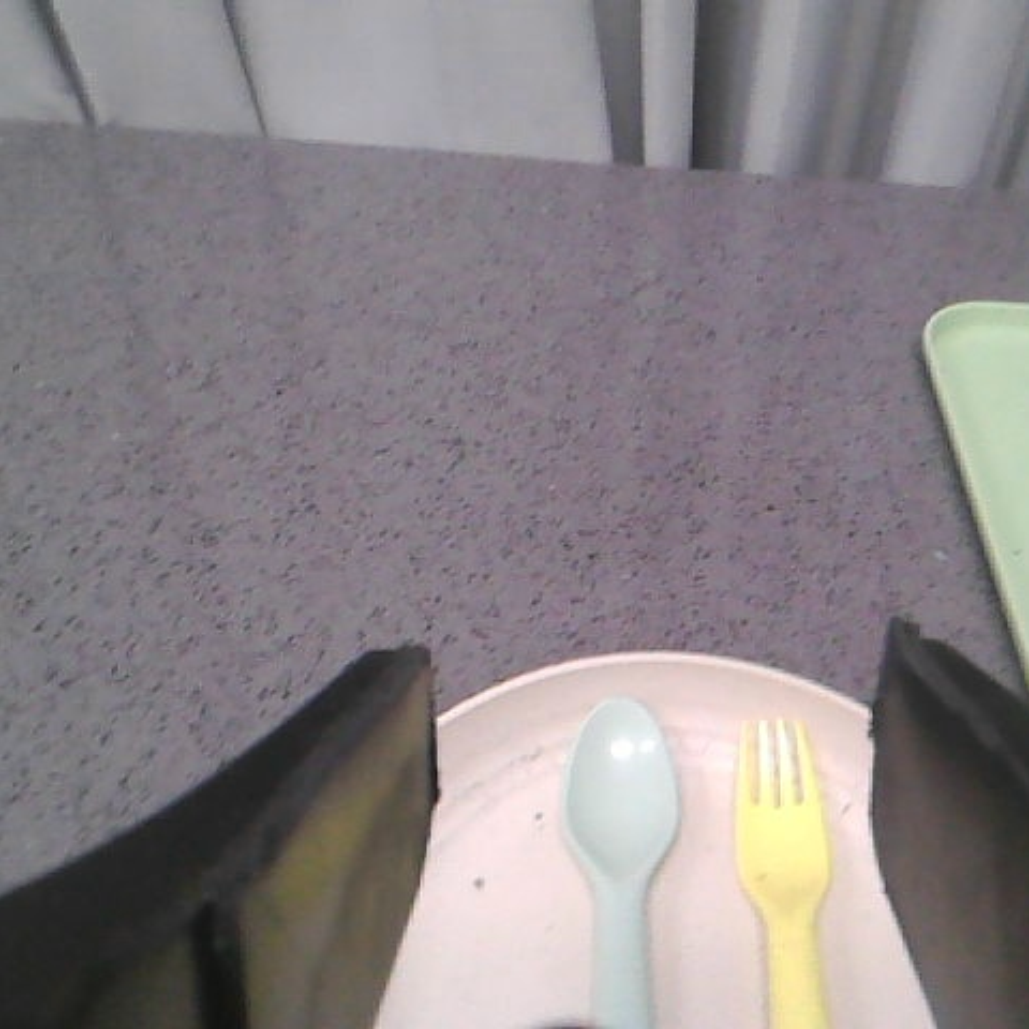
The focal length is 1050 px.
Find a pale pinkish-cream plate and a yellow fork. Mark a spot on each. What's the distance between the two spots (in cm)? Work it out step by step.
Pale pinkish-cream plate: pixel (524, 824), depth ≈ 30.1 cm
Yellow fork: pixel (781, 860), depth ≈ 29.0 cm
Difference in the image plane ≈ 7.2 cm
Depth difference = 30.1 - 29.0 = 1.1 cm
Straight-line distance = sqrt(difference in the image plane^2 + depth difference^2) = sqrt(7.2^2 + 1.1^2) = 7.3 cm
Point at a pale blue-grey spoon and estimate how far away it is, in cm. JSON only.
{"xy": [616, 824], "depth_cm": 29.4}
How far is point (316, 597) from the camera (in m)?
0.353
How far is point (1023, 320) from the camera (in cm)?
48.7
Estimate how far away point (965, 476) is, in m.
0.398
